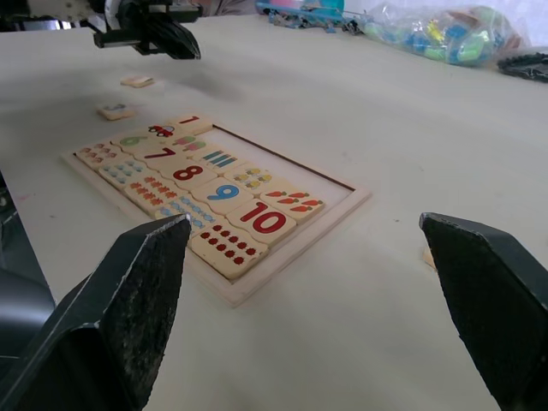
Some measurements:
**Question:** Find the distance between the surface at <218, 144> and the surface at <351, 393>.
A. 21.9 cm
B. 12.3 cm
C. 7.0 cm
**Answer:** A. 21.9 cm

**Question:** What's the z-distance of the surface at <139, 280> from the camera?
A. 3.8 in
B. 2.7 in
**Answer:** B. 2.7 in

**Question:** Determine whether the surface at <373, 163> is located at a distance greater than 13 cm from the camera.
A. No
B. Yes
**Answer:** B. Yes

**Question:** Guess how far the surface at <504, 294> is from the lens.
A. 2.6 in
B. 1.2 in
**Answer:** A. 2.6 in

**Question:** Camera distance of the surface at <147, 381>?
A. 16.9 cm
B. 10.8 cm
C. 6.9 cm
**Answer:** C. 6.9 cm

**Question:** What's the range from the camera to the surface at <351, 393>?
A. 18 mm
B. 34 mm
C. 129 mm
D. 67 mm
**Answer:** C. 129 mm

